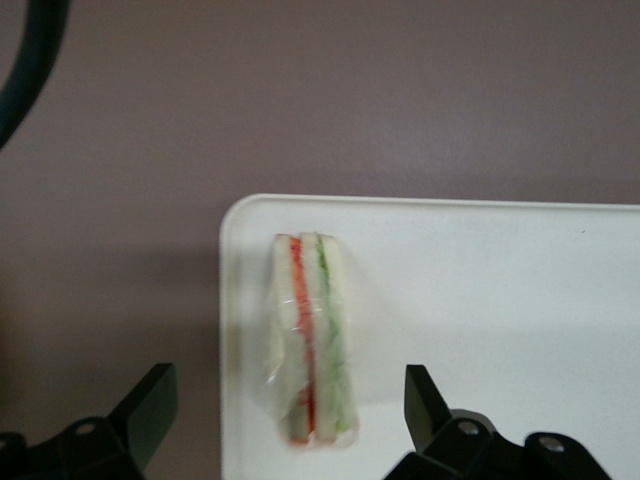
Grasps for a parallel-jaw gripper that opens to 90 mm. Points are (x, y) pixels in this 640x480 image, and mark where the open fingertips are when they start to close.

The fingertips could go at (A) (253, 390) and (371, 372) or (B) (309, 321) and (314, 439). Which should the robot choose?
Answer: A

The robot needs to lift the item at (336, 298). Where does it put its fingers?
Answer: [[259, 331], [359, 327]]

